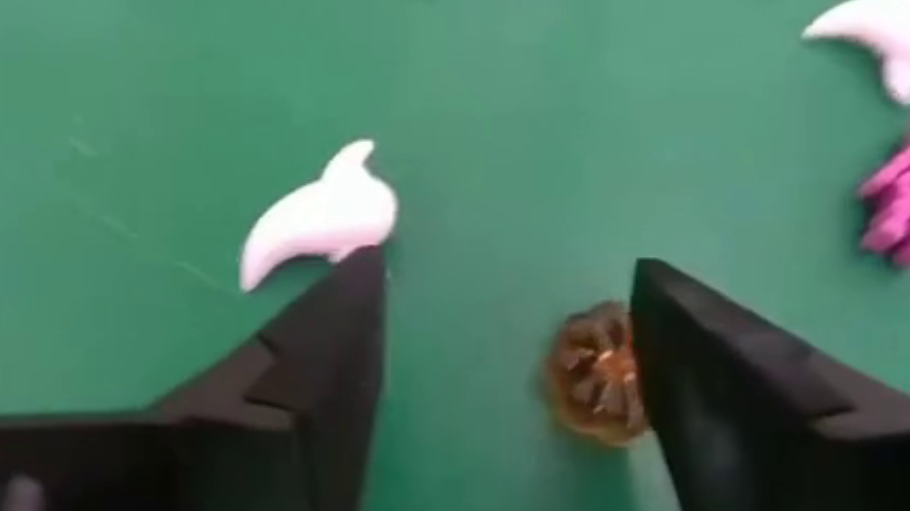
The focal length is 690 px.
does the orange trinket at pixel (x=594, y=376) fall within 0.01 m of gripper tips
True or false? false
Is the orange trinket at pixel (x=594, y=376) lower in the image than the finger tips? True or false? True.
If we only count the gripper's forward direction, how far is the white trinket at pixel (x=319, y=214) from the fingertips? 2.4 cm in the pointing direction.
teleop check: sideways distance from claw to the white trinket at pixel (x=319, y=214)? It comes to 3.5 cm left.
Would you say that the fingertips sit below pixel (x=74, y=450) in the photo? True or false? False.
